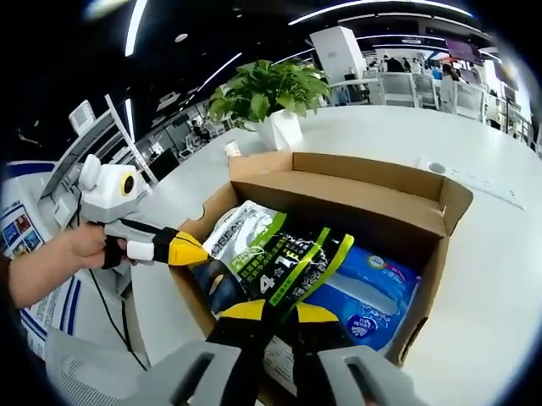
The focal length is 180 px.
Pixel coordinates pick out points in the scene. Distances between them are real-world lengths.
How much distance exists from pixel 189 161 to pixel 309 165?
1.127 metres

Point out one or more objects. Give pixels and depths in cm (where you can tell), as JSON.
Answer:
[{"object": "paper cup", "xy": [230, 150], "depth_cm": 58.1}, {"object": "potted plant", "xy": [271, 93], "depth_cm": 40.9}, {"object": "brown shoe box", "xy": [355, 191]}]

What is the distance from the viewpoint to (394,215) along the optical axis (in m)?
0.120

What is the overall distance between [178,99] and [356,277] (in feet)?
21.735

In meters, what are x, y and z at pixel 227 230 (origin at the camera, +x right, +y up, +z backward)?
(-0.060, -0.014, -0.202)

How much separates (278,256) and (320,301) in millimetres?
49

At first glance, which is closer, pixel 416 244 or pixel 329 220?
pixel 416 244

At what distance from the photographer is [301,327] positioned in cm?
7.3

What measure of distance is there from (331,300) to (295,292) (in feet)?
0.108

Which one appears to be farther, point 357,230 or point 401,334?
point 357,230

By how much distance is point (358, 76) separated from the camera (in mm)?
3241

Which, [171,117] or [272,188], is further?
[171,117]

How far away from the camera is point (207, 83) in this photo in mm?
4417

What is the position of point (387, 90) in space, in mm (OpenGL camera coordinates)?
(1310, 1553, -1435)

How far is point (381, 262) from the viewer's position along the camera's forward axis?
129mm

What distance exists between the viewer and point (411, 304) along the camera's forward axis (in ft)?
0.302

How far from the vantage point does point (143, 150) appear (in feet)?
13.621

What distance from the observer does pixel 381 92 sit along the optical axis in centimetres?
152.1
